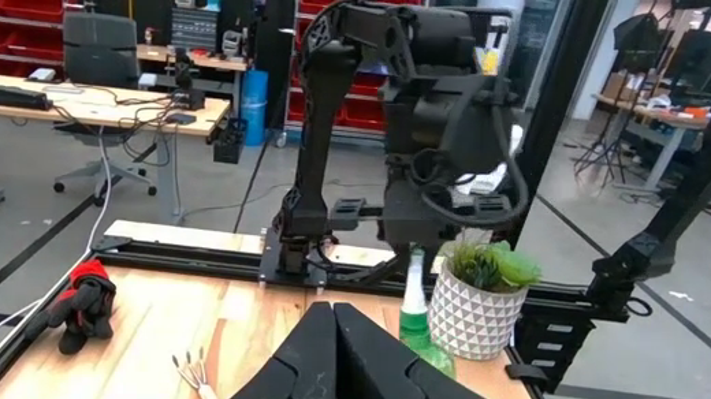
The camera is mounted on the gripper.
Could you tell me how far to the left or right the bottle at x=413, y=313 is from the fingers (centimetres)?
11.6 cm right.
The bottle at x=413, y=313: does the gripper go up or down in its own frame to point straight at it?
Move down.
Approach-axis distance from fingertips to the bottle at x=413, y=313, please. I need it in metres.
Estimated 0.321 m.
